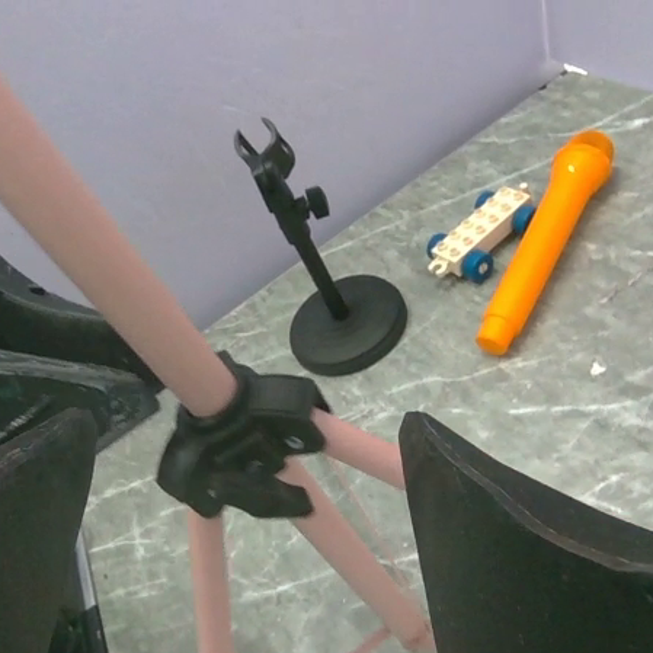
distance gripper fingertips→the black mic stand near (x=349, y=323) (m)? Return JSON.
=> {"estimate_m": 0.444}
